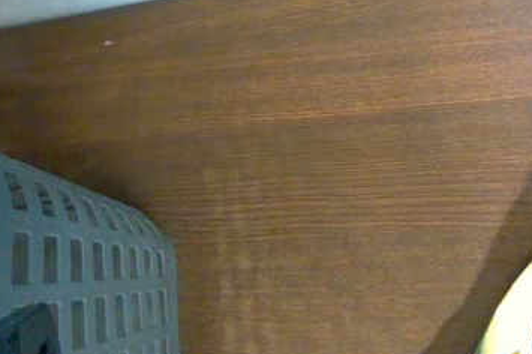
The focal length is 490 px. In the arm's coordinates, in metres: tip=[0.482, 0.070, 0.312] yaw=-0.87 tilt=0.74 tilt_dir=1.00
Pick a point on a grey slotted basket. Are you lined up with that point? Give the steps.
Grey slotted basket: pixel (56, 246)
Where the gripper would land, going straight down: (399, 290)
Offset right in the picture ≈ -0.188 m
Offset up in the picture ≈ 0.025 m
Picture right, in the arm's axes = (cos(yaw), sin(yaw)) = (cos(-0.87), sin(-0.87)) = (0.645, -0.764)
Picture up, in the arm's axes = (-sin(yaw), cos(yaw)) = (0.764, 0.645)
Move = offset right × picture right + offset up × picture up = -0.188 × (0.645, -0.764) + 0.025 × (0.764, 0.645) = (-0.102, 0.160) m
New position = tip + move = (0.482, 0.070) + (-0.102, 0.160) = (0.380, 0.230) m
Distance to move = √((-0.102)² + 0.160²) = 0.190 m
Lined up (within 0.02 m)? 0.190 ≥ 0.02, so no
